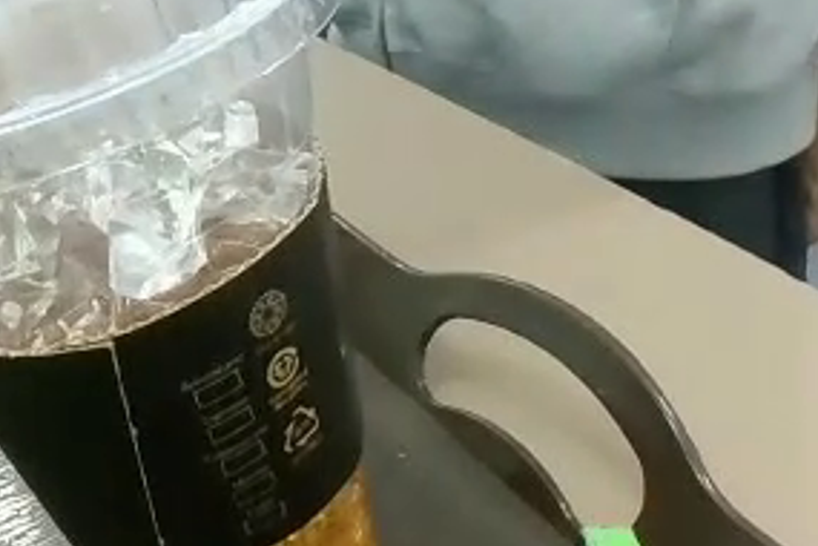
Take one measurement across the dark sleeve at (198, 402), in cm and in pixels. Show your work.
True span ≈ 6.2 cm
Edge pixels: (21, 473), (344, 345)
Span in the image = √((344 − 21)² + (473 − 345)²) = 347 px
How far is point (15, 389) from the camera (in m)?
0.15
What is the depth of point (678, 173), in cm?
55.4
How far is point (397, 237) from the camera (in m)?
0.36
